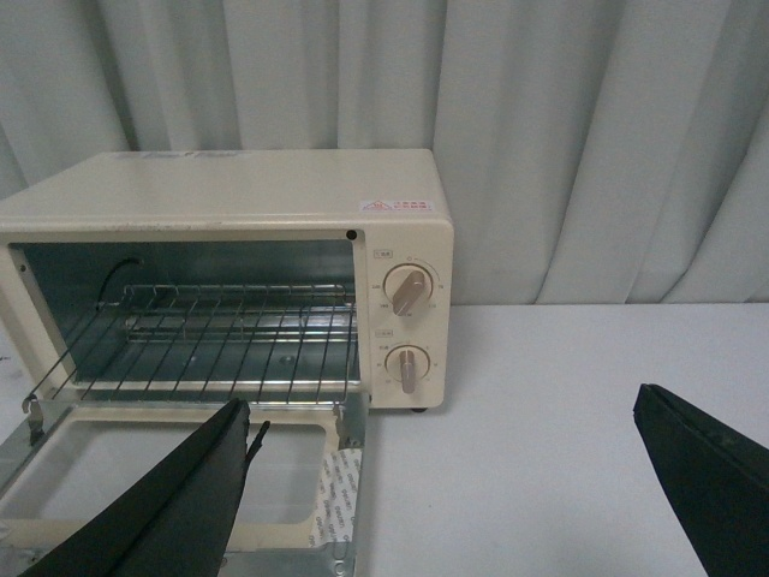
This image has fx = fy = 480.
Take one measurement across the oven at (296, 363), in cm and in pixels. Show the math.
Real size ≈ 35.2 cm
Edge pixels: (23, 363), (445, 363)
Size in pixels = 445 − 23 = 422 px
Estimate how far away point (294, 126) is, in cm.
48.6
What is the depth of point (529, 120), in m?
0.48
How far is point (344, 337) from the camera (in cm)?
49.8
